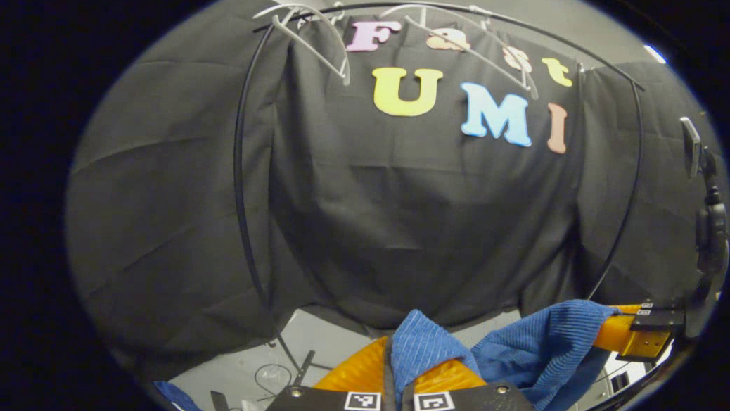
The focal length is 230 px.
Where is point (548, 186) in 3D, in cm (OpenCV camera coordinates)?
(87.4, -12.6, 81.8)

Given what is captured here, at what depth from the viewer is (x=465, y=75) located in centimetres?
78.3

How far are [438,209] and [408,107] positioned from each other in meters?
0.523

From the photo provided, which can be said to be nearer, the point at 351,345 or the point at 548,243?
the point at 548,243

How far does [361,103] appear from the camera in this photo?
89.6 cm

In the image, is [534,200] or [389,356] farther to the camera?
[534,200]

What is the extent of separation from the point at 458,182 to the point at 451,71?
0.601 m

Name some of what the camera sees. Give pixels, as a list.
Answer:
- slim black rail [404,5]

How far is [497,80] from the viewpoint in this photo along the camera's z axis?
0.754 m

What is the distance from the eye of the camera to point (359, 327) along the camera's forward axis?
1084 millimetres

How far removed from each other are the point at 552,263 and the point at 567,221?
0.268 metres

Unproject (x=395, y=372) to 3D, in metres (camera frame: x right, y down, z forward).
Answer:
(0.011, 0.089, 0.077)

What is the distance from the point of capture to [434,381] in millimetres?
69

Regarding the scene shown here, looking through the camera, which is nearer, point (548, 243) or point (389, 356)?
point (389, 356)

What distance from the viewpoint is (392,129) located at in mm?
871

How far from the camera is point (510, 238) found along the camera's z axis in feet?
2.831

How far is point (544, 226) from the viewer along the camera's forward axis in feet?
2.807

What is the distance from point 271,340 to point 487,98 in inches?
75.02
